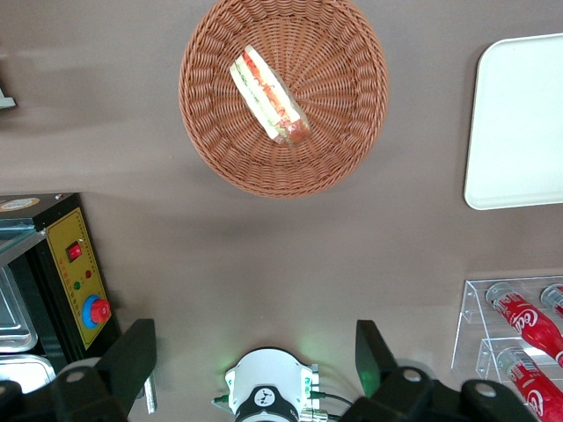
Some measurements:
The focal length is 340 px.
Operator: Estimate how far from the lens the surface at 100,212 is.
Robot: Approximately 60.5 centimeters.
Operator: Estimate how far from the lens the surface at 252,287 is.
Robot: Approximately 66.4 centimeters.
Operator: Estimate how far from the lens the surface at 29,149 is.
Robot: Approximately 56.2 centimeters.
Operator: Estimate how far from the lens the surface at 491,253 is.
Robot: Approximately 63.3 centimeters.
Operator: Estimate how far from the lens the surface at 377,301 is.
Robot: Approximately 67.6 centimeters.
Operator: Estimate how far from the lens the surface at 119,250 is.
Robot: Approximately 63.4 centimeters.
